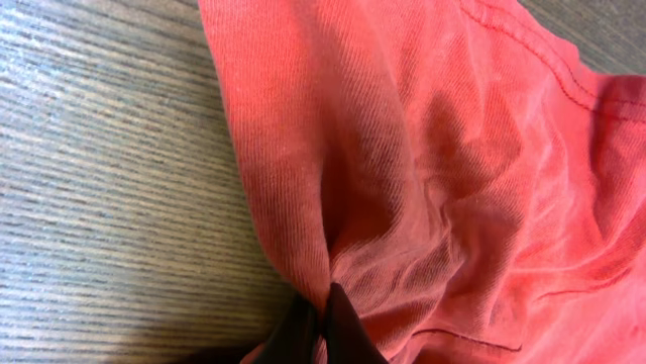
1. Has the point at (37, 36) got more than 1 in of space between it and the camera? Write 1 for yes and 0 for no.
1
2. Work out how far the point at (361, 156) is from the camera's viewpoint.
0.097 m
